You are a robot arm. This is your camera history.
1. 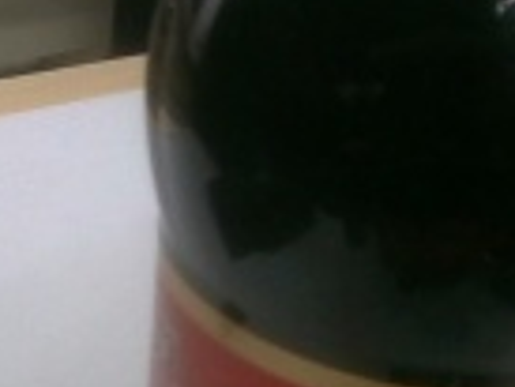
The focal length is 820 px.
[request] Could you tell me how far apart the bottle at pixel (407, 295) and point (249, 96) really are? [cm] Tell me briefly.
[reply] Approximately 2.3 centimeters.
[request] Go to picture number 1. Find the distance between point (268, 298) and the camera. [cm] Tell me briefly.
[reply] 8.1 centimeters.
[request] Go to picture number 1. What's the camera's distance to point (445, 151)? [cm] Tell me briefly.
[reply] About 6.9 centimeters from the camera.
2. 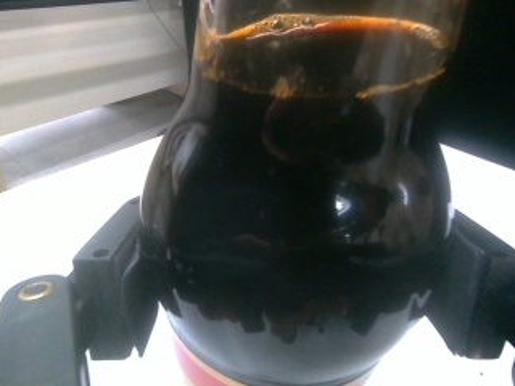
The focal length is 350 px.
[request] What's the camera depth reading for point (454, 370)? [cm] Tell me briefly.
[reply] 21.0 centimeters or so.
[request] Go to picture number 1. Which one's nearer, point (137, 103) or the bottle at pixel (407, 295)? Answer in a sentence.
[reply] The nearer one is the bottle at pixel (407, 295).
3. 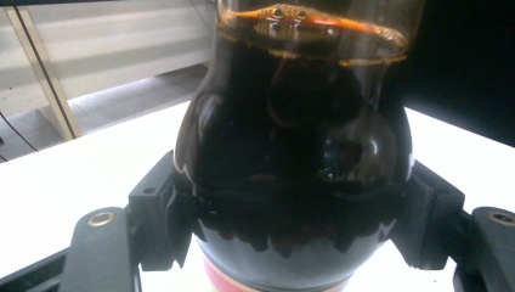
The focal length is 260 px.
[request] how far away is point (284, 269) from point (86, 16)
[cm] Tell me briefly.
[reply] Approximately 141.0 centimeters.
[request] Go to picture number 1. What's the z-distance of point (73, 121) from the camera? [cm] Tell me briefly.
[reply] About 46.3 centimeters.
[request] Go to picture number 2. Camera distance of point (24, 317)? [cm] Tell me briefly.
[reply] About 5.7 centimeters from the camera.
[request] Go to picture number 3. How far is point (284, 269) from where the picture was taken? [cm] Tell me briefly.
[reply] About 6.6 centimeters.
